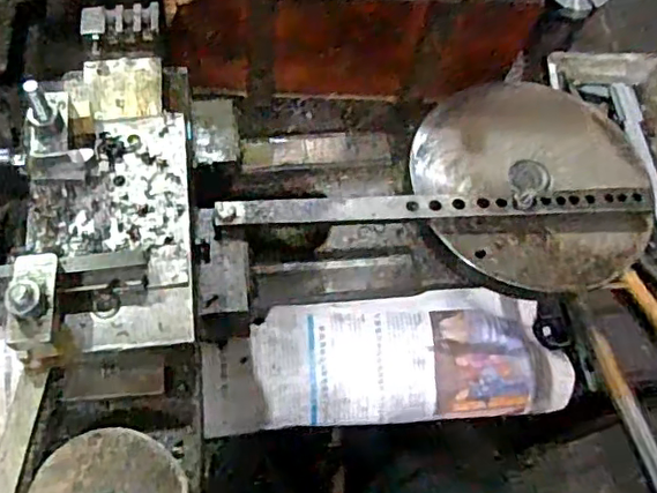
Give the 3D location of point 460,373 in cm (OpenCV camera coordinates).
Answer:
(10.9, 10.7, 60.7)

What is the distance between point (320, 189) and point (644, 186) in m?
0.26

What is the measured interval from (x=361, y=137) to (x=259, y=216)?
0.13 metres

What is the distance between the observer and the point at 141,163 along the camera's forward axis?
1.508ft

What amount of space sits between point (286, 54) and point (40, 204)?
327mm

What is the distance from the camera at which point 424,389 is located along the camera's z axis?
603 mm

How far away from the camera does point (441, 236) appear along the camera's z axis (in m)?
0.53

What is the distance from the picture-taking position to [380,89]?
28.52 inches

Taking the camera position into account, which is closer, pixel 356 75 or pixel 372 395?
pixel 372 395

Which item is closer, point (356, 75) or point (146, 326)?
point (146, 326)

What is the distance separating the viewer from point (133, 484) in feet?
1.31

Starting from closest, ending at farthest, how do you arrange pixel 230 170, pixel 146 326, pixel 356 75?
pixel 146 326, pixel 230 170, pixel 356 75

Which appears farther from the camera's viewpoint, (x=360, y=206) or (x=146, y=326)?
(x=360, y=206)

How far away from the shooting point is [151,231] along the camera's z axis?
17.29 inches

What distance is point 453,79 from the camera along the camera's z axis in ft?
2.29

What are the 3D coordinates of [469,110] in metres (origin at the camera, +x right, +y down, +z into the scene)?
(0.117, -0.120, 0.579)

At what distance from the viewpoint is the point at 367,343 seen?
597 mm

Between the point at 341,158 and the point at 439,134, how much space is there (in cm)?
8.5

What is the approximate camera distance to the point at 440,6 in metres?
0.61

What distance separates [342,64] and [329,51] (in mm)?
25

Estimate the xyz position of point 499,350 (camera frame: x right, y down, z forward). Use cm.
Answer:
(14.3, 8.7, 60.9)

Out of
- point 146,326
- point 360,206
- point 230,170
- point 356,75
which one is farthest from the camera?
point 356,75

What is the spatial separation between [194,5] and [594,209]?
0.38 metres
